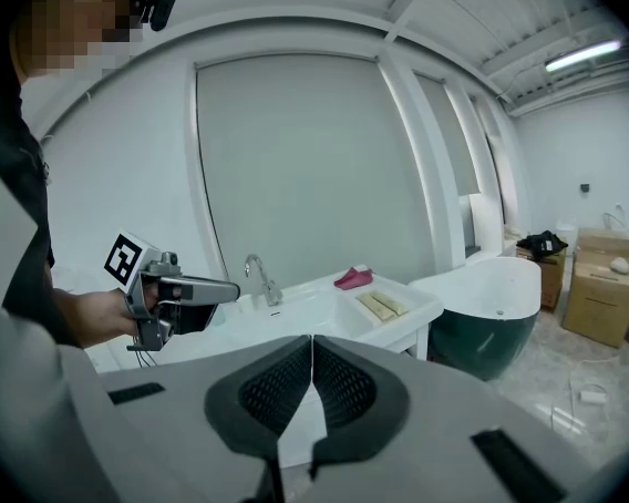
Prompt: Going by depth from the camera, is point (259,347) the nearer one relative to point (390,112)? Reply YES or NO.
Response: YES

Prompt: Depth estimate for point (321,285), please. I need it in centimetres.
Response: 83.5 cm

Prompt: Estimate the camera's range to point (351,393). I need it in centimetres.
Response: 6.2 cm

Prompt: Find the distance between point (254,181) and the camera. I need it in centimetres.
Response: 90.4 cm

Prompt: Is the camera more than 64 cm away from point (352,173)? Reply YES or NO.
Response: YES

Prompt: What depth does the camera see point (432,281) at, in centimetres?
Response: 95.9 cm

